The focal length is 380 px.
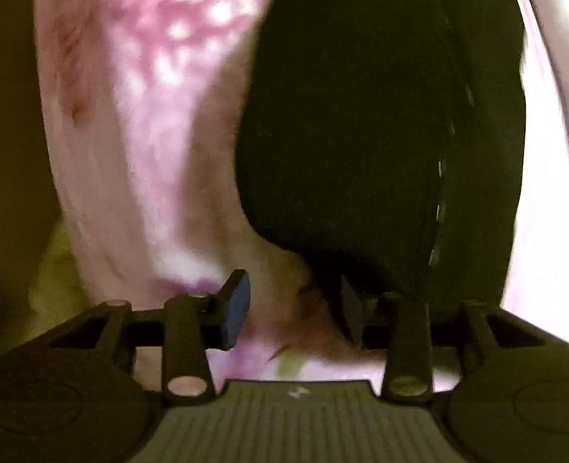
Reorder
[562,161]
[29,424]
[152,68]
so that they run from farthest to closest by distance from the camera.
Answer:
[562,161], [152,68], [29,424]

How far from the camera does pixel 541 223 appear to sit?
1.591 ft

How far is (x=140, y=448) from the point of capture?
0.170 feet

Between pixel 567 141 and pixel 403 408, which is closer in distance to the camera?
pixel 403 408

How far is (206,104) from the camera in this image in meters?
0.18

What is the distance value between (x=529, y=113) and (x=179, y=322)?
58.1cm

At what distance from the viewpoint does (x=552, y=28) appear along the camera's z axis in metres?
0.55

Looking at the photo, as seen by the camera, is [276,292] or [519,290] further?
[519,290]

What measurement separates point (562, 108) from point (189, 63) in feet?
2.44

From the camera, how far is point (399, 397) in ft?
0.21

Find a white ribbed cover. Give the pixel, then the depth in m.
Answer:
(553, 33), 0.556 m

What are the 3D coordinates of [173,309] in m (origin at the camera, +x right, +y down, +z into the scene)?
(-0.028, 0.020, 0.093)

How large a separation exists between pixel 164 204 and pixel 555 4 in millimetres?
846

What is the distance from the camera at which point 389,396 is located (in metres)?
0.06

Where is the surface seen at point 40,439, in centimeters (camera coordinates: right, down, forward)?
(-4.1, 3.6, 4.7)

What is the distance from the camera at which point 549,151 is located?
1.680 feet

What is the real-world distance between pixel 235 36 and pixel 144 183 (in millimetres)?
93

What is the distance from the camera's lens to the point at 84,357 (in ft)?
0.23
